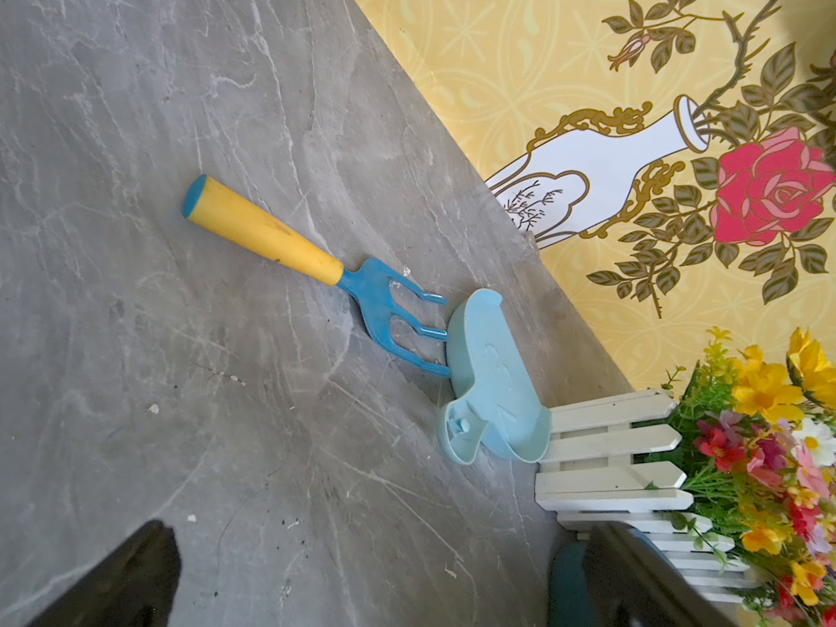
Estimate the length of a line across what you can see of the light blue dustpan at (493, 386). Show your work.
Real size ≈ 15.0 cm
Edge pixels: (493, 291), (493, 453)
Size in the image = 453 - 291 = 162 px
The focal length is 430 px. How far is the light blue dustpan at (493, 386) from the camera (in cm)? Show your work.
Depth = focal length × real size / size in the image = 430 × 15.0 / 162 = 39.8 cm
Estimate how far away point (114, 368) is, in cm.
19.6
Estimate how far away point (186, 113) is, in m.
0.267
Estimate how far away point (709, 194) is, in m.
0.492
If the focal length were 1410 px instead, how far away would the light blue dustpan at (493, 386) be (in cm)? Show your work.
Depth = focal length × real size / size in the image = 1410 × 15.0 / 162 = 130.6 cm
